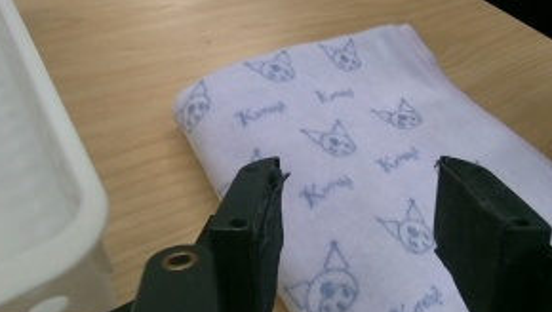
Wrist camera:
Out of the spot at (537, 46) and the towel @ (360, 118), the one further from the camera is the spot at (537, 46).
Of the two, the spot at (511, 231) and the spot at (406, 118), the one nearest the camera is the spot at (511, 231).
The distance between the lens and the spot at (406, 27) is 28.4 cm.
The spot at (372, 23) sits 36.6 cm from the camera.
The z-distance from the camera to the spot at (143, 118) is 25.3 cm.
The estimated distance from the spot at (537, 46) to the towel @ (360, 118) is 25.9 cm.
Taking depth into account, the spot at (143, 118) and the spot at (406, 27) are 18.5 cm apart.
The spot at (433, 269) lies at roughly 16.9 cm from the camera.
